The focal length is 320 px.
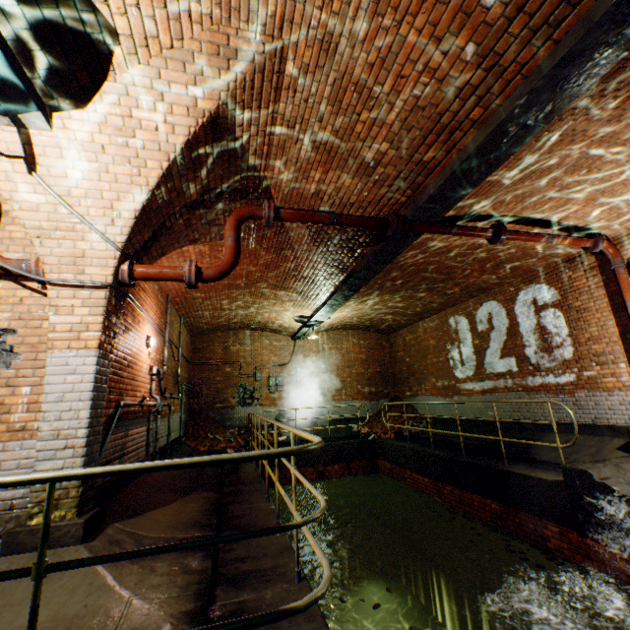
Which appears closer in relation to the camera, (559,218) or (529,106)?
(529,106)

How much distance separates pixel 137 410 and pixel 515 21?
714 cm

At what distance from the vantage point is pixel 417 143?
3.89 meters

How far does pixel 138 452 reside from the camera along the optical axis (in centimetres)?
578

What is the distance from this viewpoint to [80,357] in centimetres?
341

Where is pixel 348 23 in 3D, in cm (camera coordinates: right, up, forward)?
(30, 257, 278)

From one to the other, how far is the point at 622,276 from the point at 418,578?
951cm

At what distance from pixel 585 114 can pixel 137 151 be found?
5.09 m

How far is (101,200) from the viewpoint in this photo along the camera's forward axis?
3482 mm

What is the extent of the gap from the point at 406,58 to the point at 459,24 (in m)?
0.48

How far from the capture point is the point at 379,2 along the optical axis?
2.63 meters

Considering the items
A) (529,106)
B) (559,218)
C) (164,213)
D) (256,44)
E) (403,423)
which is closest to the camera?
(256,44)

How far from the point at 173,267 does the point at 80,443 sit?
2.14 metres

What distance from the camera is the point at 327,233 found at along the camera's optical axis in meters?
6.08

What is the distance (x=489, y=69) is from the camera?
301 centimetres

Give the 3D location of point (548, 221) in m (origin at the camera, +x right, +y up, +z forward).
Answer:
(4.72, 1.88, 6.36)

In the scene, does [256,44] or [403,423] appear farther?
[403,423]

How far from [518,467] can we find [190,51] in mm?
8390

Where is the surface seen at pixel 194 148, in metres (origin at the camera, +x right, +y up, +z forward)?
(-1.36, 1.88, 3.55)

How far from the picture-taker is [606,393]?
662cm

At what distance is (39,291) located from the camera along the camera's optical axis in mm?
3668

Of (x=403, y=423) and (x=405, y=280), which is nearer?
(x=405, y=280)

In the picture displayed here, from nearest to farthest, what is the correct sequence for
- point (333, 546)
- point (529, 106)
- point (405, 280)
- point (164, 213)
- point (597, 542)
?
point (529, 106) < point (164, 213) < point (597, 542) < point (405, 280) < point (333, 546)
